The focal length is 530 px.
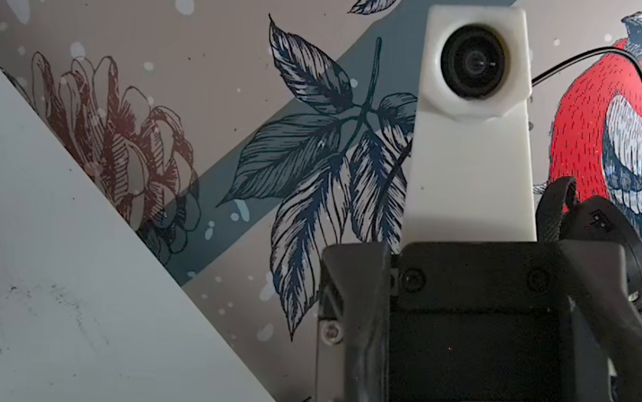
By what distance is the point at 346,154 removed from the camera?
26.52 inches

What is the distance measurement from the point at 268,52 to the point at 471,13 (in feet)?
1.737

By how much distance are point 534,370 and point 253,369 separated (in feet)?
2.143

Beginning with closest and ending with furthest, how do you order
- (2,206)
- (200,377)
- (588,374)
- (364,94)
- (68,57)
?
(588,374) → (2,206) → (200,377) → (364,94) → (68,57)

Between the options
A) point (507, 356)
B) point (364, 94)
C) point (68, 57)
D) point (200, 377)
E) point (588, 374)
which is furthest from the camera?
point (68, 57)

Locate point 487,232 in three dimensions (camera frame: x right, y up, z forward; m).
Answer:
(0.054, -0.009, 0.166)

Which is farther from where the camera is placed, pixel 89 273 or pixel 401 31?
pixel 401 31

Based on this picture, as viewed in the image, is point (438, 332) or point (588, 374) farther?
point (438, 332)

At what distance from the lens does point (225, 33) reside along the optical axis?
0.681 m

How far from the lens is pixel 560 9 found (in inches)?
22.81

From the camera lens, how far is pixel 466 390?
15.5 cm

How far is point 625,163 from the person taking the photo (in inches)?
23.62

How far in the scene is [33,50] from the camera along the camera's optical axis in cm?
74.6

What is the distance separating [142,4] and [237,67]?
125 mm

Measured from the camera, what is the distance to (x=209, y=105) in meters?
0.704

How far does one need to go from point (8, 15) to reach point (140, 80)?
0.536 feet

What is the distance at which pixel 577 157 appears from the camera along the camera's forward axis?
610 millimetres

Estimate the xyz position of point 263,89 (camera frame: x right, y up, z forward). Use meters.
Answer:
(-0.060, 0.124, 0.683)

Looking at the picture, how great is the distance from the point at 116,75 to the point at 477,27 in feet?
2.075

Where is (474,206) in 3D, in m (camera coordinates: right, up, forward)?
(0.051, -0.002, 0.169)

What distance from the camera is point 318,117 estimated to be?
673 millimetres

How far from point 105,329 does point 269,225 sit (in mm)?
226

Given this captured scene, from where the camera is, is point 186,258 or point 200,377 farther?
point 186,258
